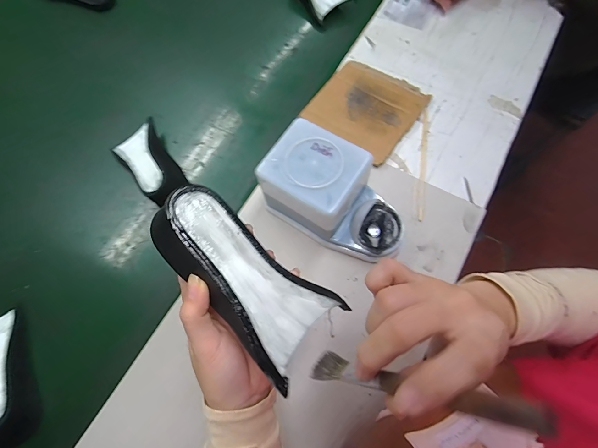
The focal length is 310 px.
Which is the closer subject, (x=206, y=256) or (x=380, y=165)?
(x=206, y=256)

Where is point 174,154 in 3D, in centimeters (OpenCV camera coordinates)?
(-20.6, -11.5, 51.1)

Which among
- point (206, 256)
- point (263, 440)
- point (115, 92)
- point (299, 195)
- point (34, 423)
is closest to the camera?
point (206, 256)

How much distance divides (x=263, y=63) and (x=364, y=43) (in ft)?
0.612

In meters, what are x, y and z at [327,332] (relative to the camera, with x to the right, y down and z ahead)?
(0.036, 0.137, 0.391)

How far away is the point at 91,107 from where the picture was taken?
0.588 meters

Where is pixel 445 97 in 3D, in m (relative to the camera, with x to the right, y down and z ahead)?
(0.238, -0.206, 0.503)

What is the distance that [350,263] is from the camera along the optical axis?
0.419 meters

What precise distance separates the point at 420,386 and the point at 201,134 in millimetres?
496

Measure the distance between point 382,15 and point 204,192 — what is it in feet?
1.780

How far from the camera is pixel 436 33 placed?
1.789 feet

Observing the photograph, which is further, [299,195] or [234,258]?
[299,195]

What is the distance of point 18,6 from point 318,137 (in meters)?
0.756

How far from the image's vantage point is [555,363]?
0.877 ft

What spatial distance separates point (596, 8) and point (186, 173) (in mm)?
742

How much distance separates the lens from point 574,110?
0.782 m

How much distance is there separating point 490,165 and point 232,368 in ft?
1.496

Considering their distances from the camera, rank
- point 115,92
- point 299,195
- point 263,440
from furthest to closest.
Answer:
point 115,92 > point 299,195 > point 263,440

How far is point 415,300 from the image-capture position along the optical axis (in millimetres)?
180

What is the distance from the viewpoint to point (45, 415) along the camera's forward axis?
403 mm

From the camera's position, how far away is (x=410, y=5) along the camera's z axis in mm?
577

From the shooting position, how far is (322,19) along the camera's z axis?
586mm

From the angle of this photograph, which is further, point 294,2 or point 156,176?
point 294,2
